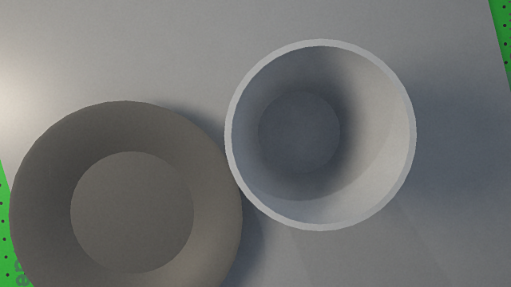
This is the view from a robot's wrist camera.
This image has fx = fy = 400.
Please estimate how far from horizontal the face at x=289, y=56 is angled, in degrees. 81°.
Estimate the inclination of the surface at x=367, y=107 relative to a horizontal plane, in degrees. 81°.
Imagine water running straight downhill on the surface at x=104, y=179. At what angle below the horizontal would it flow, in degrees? 0°.
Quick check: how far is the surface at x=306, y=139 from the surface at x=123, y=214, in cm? 12.6 cm.
